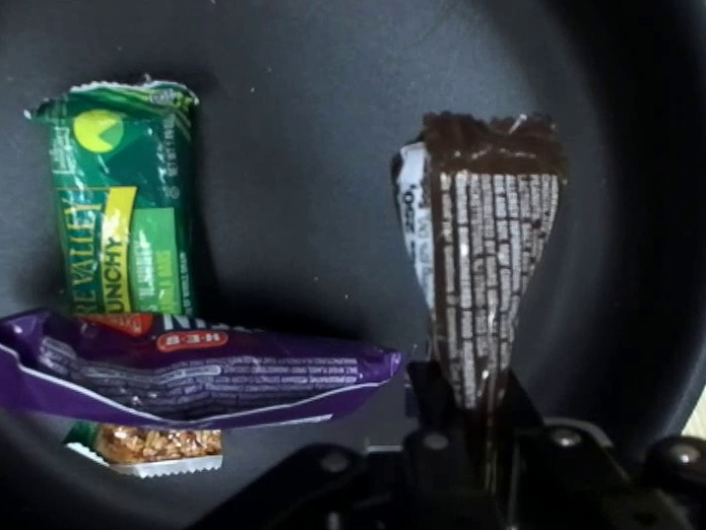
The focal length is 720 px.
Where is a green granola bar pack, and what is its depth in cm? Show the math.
Pixel: (119, 124)
Endpoints: (110, 313), (112, 83)
Size in the image = sqrt((112 - 110)^2 + (313 - 83)^2) = 230 px
True size: about 7.1 cm
Distance = focal length * true size / size in the image = 720 * 7.1 / 230 = 22.2 cm
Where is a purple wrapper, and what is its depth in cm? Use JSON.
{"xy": [132, 370], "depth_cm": 21.8}
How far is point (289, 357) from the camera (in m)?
0.236
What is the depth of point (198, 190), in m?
0.248
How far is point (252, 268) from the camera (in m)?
0.259
